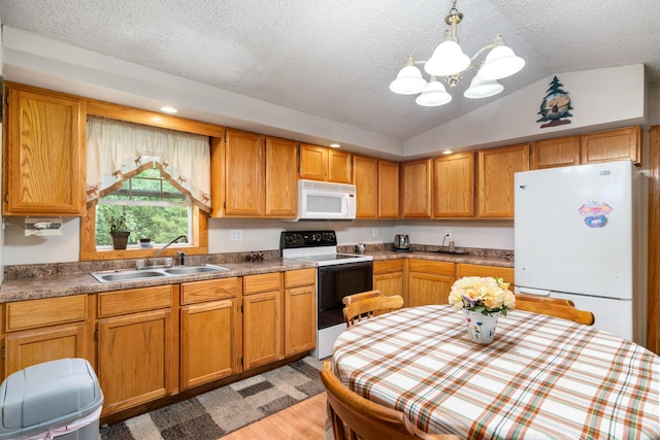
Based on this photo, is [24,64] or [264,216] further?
[264,216]

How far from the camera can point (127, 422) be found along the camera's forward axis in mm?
2125

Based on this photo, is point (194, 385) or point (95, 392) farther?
point (194, 385)

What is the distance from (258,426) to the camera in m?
2.06

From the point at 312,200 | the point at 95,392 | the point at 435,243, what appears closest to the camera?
the point at 95,392

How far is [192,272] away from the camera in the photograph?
2779 mm

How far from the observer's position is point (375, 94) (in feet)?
10.0

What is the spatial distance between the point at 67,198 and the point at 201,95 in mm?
1166

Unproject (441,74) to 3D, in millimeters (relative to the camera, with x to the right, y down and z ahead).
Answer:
(490, -637, 1424)

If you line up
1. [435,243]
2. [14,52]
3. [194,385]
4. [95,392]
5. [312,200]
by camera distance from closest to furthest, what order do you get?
[95,392], [14,52], [194,385], [312,200], [435,243]

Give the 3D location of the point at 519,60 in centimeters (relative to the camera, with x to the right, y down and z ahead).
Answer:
(79, -67, 137)

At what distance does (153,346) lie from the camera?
2.21 m

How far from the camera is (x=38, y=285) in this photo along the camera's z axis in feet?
6.30

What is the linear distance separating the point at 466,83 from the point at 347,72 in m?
1.18

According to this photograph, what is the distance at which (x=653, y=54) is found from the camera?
95.2 inches

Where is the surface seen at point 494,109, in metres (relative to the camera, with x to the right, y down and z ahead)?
(1.74, -1.17, 3.43)

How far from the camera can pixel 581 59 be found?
265 centimetres

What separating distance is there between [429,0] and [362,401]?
7.50 ft

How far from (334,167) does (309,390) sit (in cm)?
228

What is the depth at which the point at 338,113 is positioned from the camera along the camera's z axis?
10.9 feet

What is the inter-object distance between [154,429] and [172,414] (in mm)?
164

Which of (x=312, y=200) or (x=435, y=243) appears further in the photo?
(x=435, y=243)

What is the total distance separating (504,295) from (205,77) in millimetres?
2431
